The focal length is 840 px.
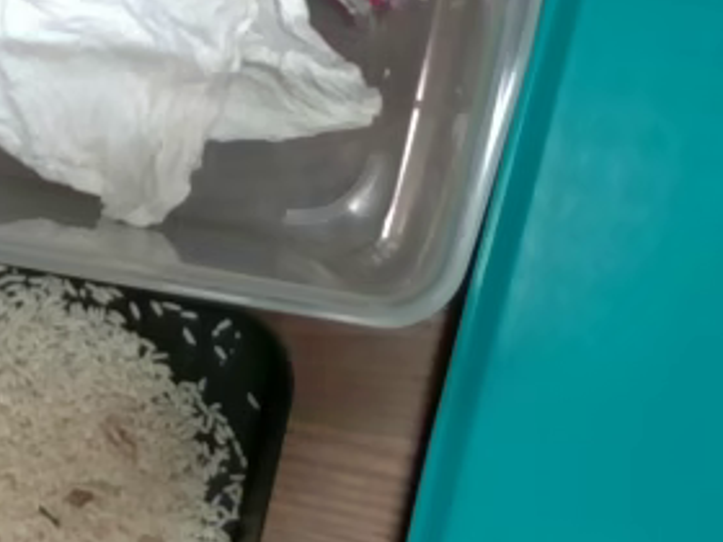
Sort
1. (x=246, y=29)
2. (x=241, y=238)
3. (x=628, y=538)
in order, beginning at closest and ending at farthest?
(x=246, y=29), (x=241, y=238), (x=628, y=538)

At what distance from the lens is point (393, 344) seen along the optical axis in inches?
12.32

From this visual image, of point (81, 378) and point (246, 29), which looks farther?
point (81, 378)

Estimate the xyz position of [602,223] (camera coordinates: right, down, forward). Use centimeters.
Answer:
(8.9, -1.7, 31.1)

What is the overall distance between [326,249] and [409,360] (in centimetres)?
5.2

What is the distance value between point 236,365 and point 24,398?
0.078 meters

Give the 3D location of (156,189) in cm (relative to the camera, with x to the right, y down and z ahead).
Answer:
(-6.7, -2.6, 27.8)

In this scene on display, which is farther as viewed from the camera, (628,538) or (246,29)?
(628,538)

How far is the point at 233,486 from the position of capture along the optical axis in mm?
311

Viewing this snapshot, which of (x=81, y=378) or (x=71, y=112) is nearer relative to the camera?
(x=71, y=112)

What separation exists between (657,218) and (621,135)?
33 mm

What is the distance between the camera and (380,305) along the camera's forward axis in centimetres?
20.7

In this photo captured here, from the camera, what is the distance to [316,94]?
28.0cm

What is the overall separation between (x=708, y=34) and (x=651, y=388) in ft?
0.430

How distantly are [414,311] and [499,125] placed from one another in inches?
1.92

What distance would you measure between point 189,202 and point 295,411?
86 mm

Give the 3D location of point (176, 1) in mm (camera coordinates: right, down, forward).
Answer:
(-56, -81, 261)

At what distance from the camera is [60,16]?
25.8 centimetres

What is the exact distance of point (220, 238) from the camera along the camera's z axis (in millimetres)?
296

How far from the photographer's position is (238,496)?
312 mm

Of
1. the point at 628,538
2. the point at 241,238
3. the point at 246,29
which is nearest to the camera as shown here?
the point at 246,29

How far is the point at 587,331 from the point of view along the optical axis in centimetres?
31.4

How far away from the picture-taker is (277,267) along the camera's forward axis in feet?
0.938
